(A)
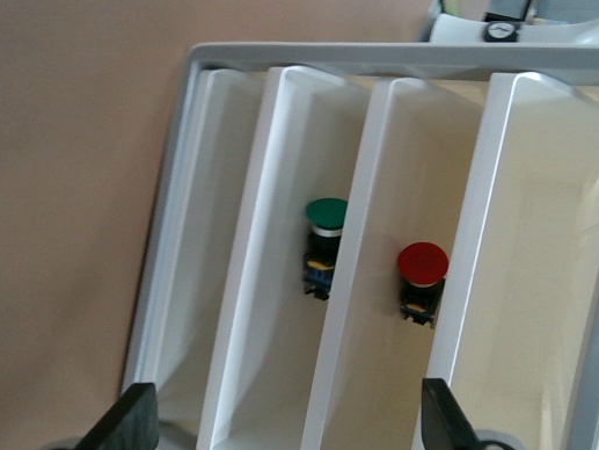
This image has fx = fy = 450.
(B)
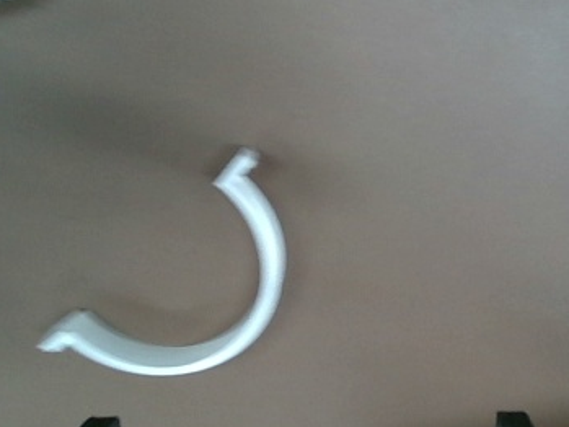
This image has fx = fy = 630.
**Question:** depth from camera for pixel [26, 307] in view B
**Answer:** 46.0 centimeters.

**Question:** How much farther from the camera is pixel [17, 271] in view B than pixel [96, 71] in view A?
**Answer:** 17.9 centimeters.

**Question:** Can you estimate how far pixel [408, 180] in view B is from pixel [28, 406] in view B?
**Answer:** 32.4 centimeters.

